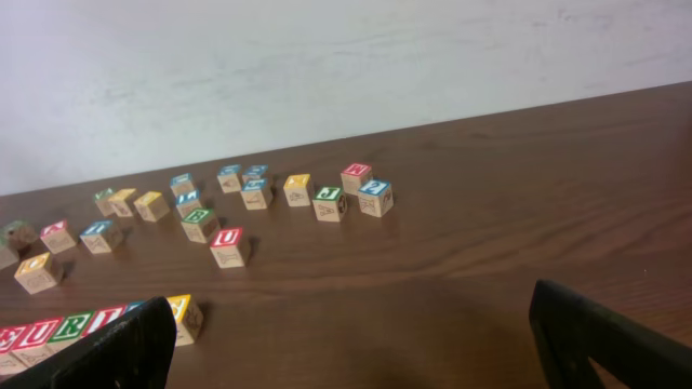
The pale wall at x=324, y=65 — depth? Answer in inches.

22.0 inches

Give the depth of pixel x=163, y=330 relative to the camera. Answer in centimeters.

8.8 centimeters

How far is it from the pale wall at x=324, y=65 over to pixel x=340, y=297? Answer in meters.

0.384 meters

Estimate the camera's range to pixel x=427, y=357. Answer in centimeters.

25.4 centimeters

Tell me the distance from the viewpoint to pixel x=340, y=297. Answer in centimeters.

31.7 centimeters

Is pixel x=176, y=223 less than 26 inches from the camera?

yes

